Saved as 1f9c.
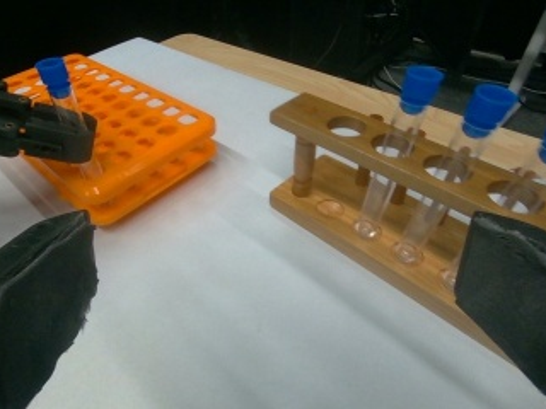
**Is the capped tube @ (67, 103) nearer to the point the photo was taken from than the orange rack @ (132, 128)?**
Yes

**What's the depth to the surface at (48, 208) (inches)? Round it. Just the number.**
12

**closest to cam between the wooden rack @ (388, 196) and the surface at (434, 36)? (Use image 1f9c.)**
wooden rack @ (388, 196)

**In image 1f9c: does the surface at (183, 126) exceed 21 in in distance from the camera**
No

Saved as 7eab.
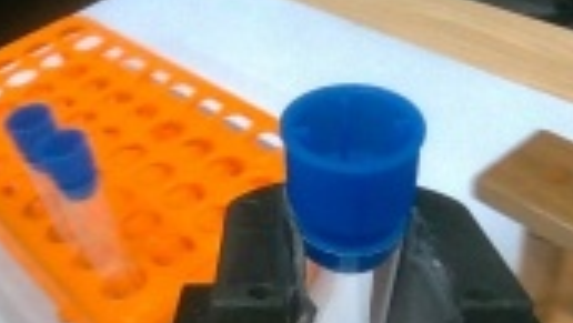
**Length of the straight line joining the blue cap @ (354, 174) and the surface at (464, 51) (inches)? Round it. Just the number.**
17

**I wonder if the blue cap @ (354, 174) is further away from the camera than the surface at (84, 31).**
No

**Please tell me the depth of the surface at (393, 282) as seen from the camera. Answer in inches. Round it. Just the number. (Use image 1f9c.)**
9

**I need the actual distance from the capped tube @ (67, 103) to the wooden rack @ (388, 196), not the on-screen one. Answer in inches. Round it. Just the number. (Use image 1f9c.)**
8

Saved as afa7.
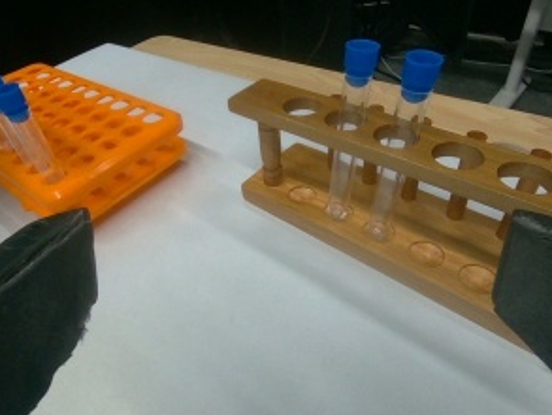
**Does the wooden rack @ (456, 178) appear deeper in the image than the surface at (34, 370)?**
Yes

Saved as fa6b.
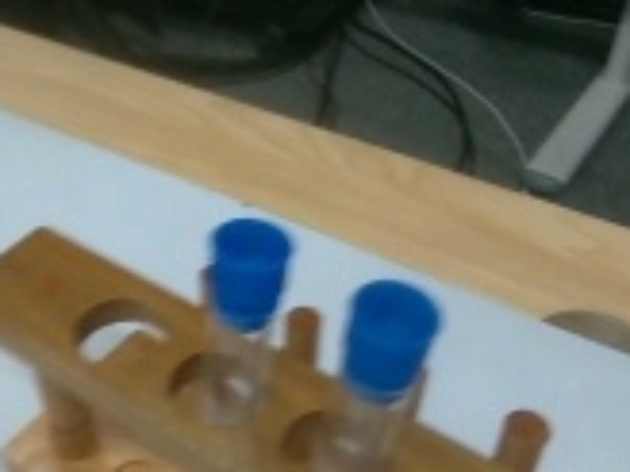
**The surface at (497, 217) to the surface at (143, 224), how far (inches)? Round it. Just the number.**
6

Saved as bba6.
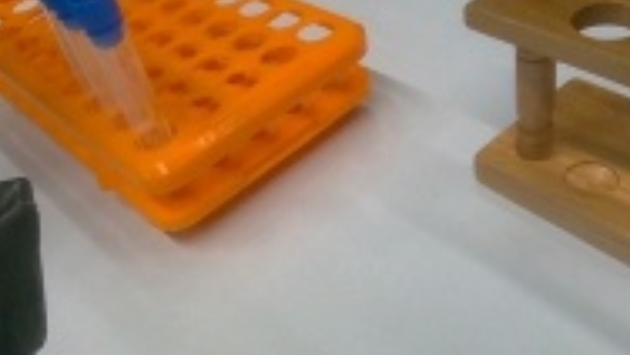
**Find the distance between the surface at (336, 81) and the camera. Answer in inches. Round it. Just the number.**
13

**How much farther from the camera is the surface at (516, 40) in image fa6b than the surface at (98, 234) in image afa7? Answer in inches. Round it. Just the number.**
61

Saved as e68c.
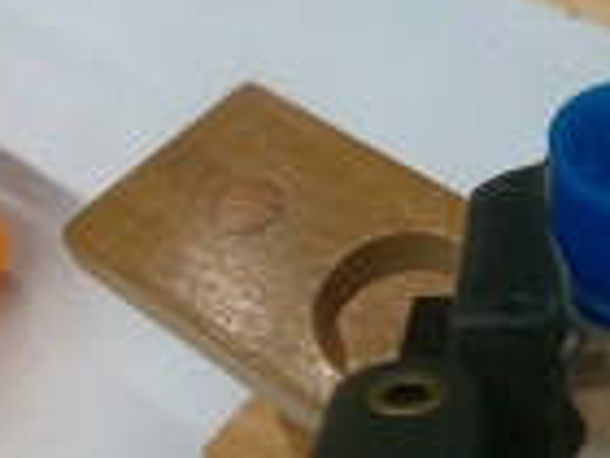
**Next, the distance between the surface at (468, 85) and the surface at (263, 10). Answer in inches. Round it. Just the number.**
3

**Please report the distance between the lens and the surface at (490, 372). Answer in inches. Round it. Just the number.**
3

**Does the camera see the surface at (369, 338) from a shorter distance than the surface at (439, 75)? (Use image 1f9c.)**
No

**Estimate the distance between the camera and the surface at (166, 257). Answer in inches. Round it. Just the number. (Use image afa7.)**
11

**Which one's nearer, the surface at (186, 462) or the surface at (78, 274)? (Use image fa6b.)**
surface at (186, 462)

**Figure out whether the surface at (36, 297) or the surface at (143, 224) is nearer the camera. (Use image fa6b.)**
surface at (36, 297)

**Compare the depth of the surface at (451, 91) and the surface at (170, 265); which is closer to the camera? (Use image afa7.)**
surface at (170, 265)

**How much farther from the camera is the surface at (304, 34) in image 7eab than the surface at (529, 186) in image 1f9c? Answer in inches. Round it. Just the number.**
13

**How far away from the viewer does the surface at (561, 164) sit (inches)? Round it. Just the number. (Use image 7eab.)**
9

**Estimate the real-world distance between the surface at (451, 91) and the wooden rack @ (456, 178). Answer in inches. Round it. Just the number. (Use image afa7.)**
65

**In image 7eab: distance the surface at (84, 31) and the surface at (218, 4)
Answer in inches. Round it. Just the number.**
5

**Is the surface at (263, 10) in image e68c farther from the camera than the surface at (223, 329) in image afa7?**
Yes

